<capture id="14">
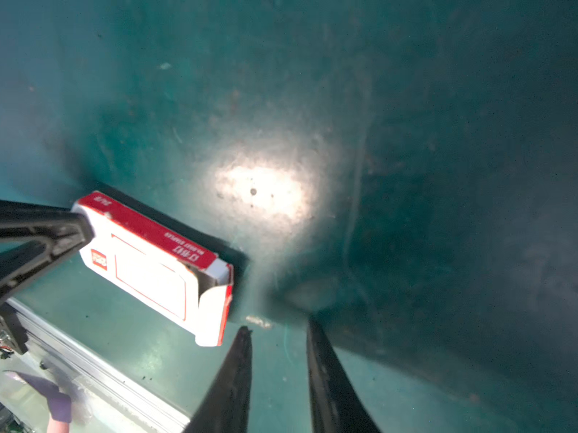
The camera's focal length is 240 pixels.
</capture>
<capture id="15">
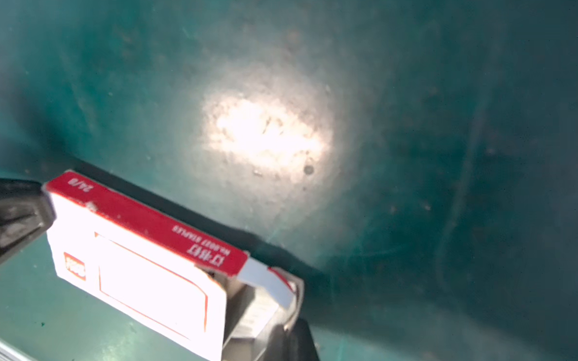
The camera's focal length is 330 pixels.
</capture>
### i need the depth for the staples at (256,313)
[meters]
0.098

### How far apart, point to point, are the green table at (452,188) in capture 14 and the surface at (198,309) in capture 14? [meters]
0.097

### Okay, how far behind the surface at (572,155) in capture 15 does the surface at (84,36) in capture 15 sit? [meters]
0.024

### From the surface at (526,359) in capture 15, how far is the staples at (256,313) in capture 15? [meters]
0.067

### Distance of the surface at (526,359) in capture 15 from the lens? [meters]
0.081

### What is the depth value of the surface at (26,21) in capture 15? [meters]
0.087

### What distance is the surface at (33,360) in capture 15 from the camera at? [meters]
0.210

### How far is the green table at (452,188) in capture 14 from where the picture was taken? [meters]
0.061

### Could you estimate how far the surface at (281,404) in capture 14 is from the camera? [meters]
0.131

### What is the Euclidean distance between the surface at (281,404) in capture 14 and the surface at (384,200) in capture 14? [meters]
0.117

